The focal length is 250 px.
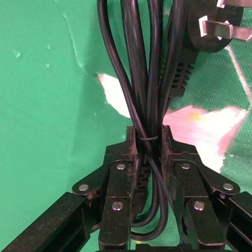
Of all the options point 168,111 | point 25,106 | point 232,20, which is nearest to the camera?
point 232,20

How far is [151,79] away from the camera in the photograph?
14.0 cm

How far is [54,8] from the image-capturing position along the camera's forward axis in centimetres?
18.7

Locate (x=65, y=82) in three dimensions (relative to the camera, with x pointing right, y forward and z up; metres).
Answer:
(-0.049, 0.205, 0.035)

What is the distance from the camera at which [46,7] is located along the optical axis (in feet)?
0.623

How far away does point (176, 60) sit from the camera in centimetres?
13.4

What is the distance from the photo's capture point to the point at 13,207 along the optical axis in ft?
0.957

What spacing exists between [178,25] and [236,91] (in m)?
0.053

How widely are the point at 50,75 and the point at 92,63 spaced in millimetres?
43

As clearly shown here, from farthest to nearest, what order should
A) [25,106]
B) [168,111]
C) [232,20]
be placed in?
[25,106] > [168,111] > [232,20]

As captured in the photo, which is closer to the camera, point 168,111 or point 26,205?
point 168,111

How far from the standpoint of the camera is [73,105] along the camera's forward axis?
209 millimetres

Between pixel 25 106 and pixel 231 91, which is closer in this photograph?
pixel 231 91

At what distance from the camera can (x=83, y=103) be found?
20.4 centimetres

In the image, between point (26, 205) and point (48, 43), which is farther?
point (26, 205)

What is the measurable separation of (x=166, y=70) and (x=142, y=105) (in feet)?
0.080

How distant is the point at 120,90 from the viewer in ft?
0.609

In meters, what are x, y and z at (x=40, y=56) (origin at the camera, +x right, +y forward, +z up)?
(-0.069, 0.206, 0.057)

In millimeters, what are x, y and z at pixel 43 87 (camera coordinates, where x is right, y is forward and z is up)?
(-70, 217, 33)

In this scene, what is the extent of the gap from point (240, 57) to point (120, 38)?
7.9cm

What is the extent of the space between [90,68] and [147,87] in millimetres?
65

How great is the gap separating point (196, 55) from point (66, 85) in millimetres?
110

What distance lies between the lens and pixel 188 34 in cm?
13.1
